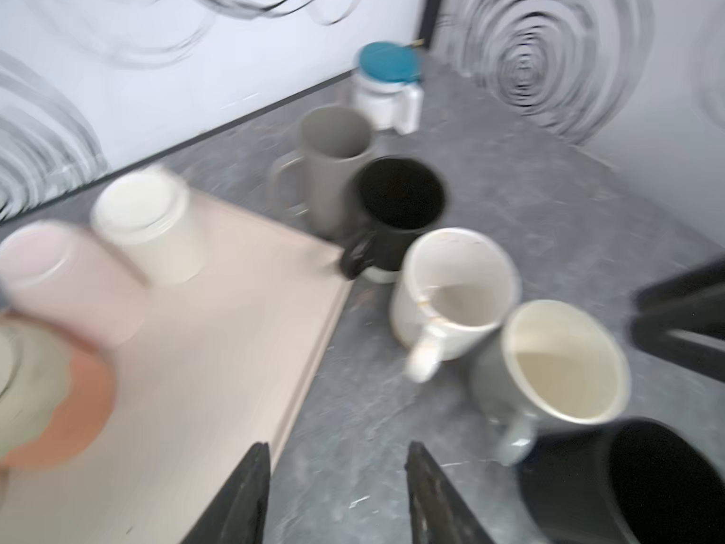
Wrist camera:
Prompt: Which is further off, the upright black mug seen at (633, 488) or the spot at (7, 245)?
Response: The upright black mug seen at (633, 488).

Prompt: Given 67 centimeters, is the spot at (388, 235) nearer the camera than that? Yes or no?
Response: Yes.

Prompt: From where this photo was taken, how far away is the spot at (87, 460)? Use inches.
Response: About 9.6 inches.

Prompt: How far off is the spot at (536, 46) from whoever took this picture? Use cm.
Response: About 54.3 centimeters.

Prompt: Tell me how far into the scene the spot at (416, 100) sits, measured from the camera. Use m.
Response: About 0.438 meters.

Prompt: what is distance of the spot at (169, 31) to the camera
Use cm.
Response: About 37.9 centimeters.

